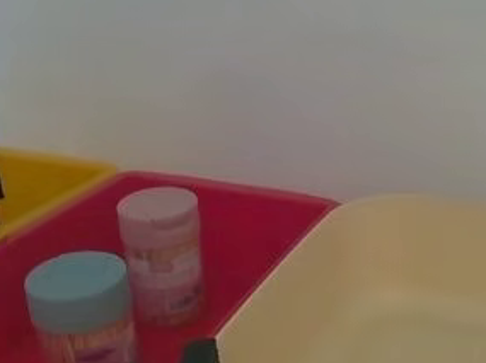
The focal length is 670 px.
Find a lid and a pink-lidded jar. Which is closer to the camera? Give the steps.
Lid: pixel (79, 292), depth ~ 32.1 cm
Pink-lidded jar: pixel (157, 218), depth ~ 39.8 cm
Compare the depths: 32.1 < 39.8
Closer: lid
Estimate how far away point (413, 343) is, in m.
0.417
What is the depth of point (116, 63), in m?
0.553
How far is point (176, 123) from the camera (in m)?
0.556
